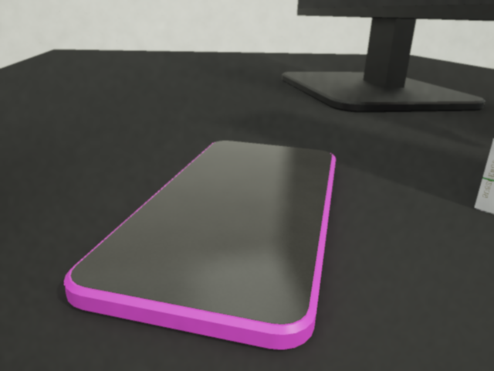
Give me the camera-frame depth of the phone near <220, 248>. 13.9 cm
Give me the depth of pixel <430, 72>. 71.0 cm
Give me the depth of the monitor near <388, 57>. 45.7 cm
